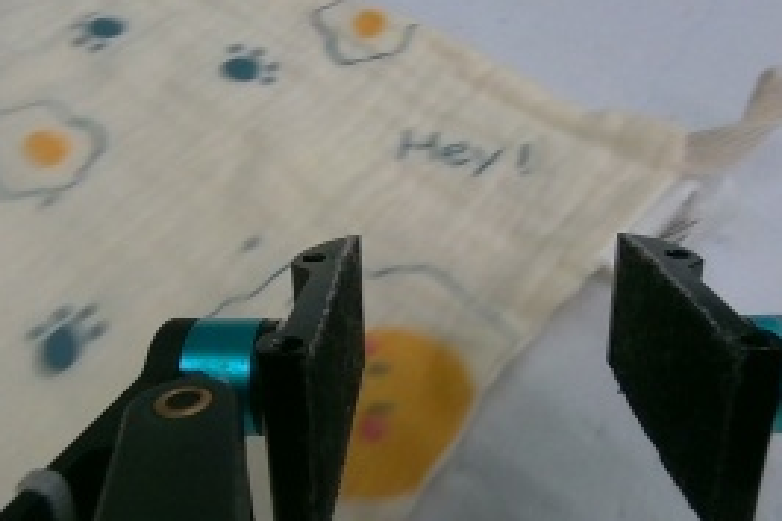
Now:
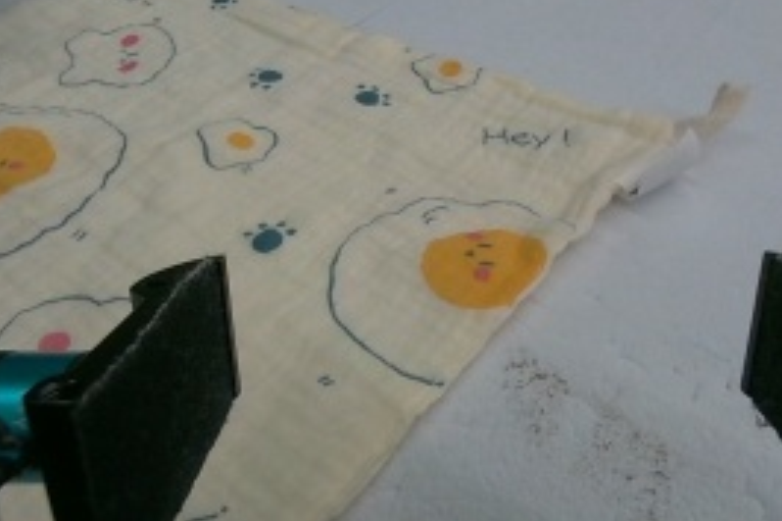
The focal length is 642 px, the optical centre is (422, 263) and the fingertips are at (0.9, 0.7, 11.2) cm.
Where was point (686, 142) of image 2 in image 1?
[704, 172]
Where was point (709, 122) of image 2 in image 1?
[743, 134]
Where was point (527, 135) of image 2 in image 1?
[467, 148]
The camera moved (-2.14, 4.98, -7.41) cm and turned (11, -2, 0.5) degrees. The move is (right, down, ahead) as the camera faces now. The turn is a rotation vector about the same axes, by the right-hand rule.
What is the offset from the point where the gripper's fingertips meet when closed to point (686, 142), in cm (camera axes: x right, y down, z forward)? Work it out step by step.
Match in image 1: (704, 172)
Lens distortion: small
Without the rotation = (704, 172) rotated by (-11, 2, -0.5) degrees = (728, 293)
Parallax in y = 293 - 142 = 151 px
Pixels from centre = 293 - 263 = 30 px
Depth = (focal length × move down - pixels from centre × move ahead) / parallax = (642 × 4.98 - 30 × (-7.41)) / 151 = (3197.16 - (-222.3)) / 151 = 3419.46 / 151 = 22.6 cm
Right of the camera = (x - centre x) × depth / focal length = (686 - 422) × 22.6 / 642 = 9.3 cm
Down from the camera = (y - centre y) × depth / focal length = (142 - 263) × 22.6 / 642 = -4.3 cm
Offset = (right, down, depth) - fingertips = (9.3, -4.3, 22.6) - (0.9, 0.7, 11.2) = (8.4, -5.0, 11.4) cm
Between the fingers? no
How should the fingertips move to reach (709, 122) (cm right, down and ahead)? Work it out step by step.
Match in image 1: (743, 134)
Lens distortion: small
Without the rotation = (743, 134) rotated by (-11, 2, -0.5) degrees = (764, 255)
Parallax in y = 255 - 122 = 133 px
Pixels from centre = 255 - 263 = -8 px
Depth = (focal length × move down - pixels from centre × move ahead) / parallax = (642 × 4.98 - (-8) × (-7.41)) / 133 = (3197.16 - 59.28) / 133 = 3137.88 / 133 = 23.6 cm
Right of the camera = (x - centre x) × depth / focal length = (709 - 422) × 23.6 / 642 = 10.6 cm
Down from the camera = (y - centre y) × depth / focal length = (122 - 263) × 23.6 / 642 = -5.2 cm
Offset = (right, down, depth) - fingertips = (10.6, -5.2, 23.6) - (0.9, 0.7, 11.2) = (9.7, -5.9, 12.4) cm
Between the fingers? no
